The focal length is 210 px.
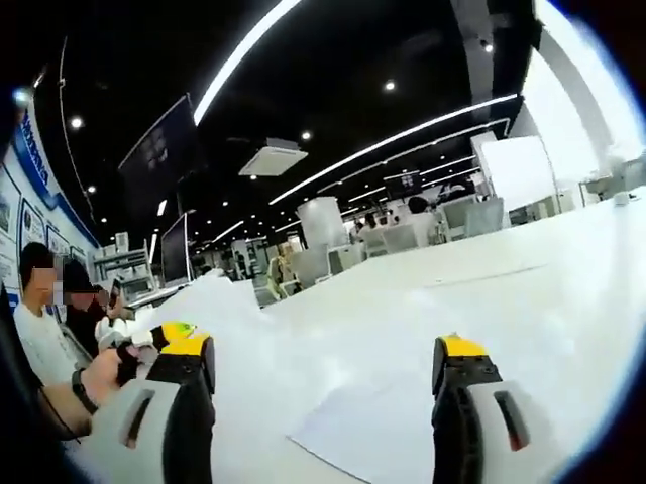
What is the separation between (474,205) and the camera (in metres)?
1.05

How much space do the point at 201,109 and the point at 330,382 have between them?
242.2 cm

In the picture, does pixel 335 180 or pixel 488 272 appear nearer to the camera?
pixel 488 272

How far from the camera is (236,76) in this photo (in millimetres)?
1662

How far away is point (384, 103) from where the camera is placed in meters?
2.80

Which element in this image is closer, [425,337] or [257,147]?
[425,337]

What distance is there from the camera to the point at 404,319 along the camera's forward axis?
31.6 centimetres

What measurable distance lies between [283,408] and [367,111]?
12.411 feet

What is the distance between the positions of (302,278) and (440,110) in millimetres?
3961

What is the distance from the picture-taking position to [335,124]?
323.4 cm

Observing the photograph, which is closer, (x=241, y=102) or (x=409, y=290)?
(x=409, y=290)

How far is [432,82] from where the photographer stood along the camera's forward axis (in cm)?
222.2

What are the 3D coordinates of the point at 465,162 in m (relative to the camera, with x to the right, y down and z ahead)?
(4.208, -2.438, 4.919)

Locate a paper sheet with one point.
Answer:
(367,429)

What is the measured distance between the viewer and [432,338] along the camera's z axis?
0.23m

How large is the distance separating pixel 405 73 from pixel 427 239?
233.4cm

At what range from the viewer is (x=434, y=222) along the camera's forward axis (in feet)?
7.01

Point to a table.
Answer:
(525,293)

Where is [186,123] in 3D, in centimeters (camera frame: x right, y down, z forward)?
(-50.8, -45.1, 57.0)
